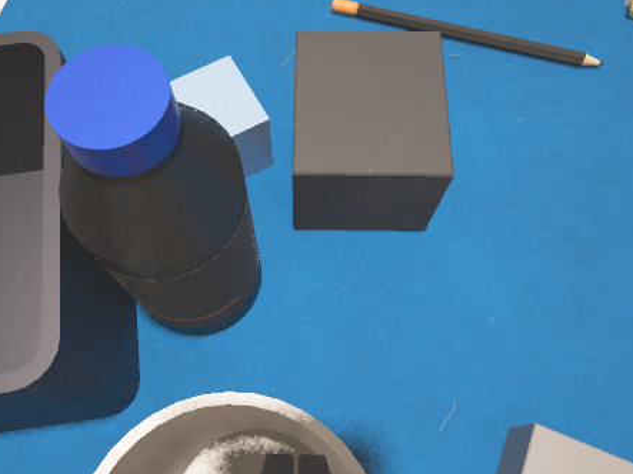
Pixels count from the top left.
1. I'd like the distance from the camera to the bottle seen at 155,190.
144 millimetres
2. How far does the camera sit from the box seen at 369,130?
223 millimetres
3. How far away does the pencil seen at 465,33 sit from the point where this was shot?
306 millimetres
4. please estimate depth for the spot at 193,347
242 millimetres
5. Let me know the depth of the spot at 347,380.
239 millimetres
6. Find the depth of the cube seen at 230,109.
244 millimetres
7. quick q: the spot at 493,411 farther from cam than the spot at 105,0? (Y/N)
N
